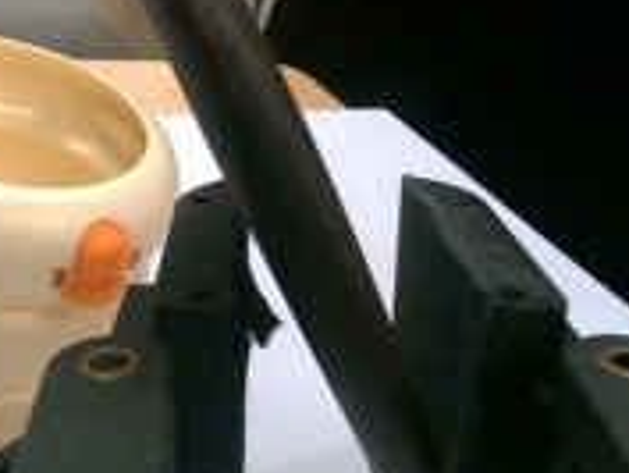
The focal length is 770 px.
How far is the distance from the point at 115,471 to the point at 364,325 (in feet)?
0.12

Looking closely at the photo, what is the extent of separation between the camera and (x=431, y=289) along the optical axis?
98mm

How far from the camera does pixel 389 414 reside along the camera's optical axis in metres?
0.09

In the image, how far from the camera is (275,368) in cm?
31.4

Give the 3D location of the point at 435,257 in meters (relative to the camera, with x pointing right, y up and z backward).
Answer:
(0.014, -0.003, -0.096)

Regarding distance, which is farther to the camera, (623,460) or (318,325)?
(318,325)

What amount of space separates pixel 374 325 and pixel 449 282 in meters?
0.01

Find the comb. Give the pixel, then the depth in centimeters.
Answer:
(275, 197), 8.1 centimeters

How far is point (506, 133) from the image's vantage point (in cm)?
130.1

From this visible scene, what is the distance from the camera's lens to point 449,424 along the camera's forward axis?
9.2 centimetres

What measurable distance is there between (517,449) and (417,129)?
1.37 m

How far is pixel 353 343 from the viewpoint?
8.7 centimetres

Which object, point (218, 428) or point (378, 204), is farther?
point (378, 204)

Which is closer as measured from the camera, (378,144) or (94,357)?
(94,357)

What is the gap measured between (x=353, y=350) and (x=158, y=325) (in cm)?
2.3

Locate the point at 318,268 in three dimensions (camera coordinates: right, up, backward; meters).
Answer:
(0.000, -0.003, -0.083)

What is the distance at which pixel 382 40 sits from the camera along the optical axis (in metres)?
1.46

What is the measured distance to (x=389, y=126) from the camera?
0.56m
